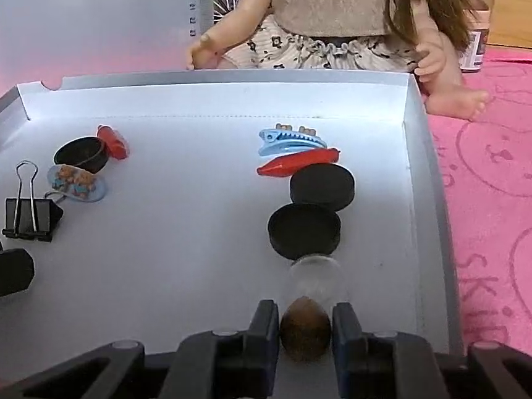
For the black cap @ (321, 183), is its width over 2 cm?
yes

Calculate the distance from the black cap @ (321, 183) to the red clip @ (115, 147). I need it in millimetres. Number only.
130

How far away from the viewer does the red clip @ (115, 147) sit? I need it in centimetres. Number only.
26.4

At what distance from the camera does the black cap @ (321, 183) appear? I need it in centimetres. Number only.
23.5

